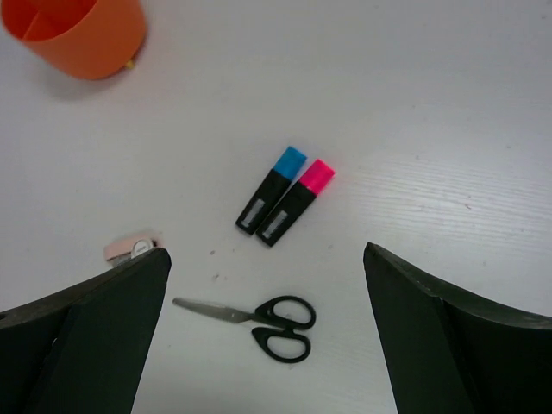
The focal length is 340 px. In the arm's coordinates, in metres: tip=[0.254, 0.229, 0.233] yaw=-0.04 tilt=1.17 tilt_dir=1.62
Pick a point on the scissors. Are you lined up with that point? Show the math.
Scissors: pixel (263, 315)
Going straight down, the gripper lands at: (320, 286)
Offset right in the picture ≈ -0.059 m
Offset up in the picture ≈ -0.028 m
Picture right, in the arm's axes = (cos(yaw), sin(yaw)) = (cos(-0.04), sin(-0.04)) = (0.999, -0.040)
Picture up, in the arm's axes = (-sin(yaw), cos(yaw)) = (0.040, 0.999)
Move = offset right × picture right + offset up × picture up = -0.059 × (0.999, -0.040) + (-0.028) × (0.040, 0.999) = (-0.060, -0.026) m
Goal = tip + move = (0.254, 0.229) + (-0.060, -0.026) = (0.194, 0.203) m
Distance to move = √((-0.060)² + (-0.026)²) = 0.065 m
Lined up (within 0.02 m)? 0.065 ≥ 0.02, so no
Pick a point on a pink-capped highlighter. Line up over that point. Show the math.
Pink-capped highlighter: pixel (302, 194)
Going straight down, the gripper lands at: (320, 286)
Offset right in the picture ≈ -0.013 m
Offset up in the picture ≈ 0.093 m
Picture right, in the arm's axes = (cos(yaw), sin(yaw)) = (cos(-0.04), sin(-0.04)) = (0.999, -0.040)
Picture up, in the arm's axes = (-sin(yaw), cos(yaw)) = (0.040, 0.999)
Move = offset right × picture right + offset up × picture up = -0.013 × (0.999, -0.040) + 0.093 × (0.040, 0.999) = (-0.009, 0.093) m
Goal = tip + move = (0.254, 0.229) + (-0.009, 0.093) = (0.245, 0.322) m
Distance to move = √((-0.009)² + 0.093²) = 0.093 m
Lined up to begin with (within 0.02 m)? 0.093 ≥ 0.02, so no
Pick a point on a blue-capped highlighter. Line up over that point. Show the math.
Blue-capped highlighter: pixel (277, 181)
Going straight down, the gripper lands at: (320, 286)
Offset right in the picture ≈ -0.038 m
Offset up in the picture ≈ 0.109 m
Picture right, in the arm's axes = (cos(yaw), sin(yaw)) = (cos(-0.04), sin(-0.04)) = (0.999, -0.040)
Picture up, in the arm's axes = (-sin(yaw), cos(yaw)) = (0.040, 0.999)
Move = offset right × picture right + offset up × picture up = -0.038 × (0.999, -0.040) + 0.109 × (0.040, 0.999) = (-0.034, 0.110) m
Goal = tip + move = (0.254, 0.229) + (-0.034, 0.110) = (0.220, 0.339) m
Distance to move = √((-0.034)² + 0.110²) = 0.115 m
Lined up to begin with (within 0.02 m)? 0.115 ≥ 0.02, so no
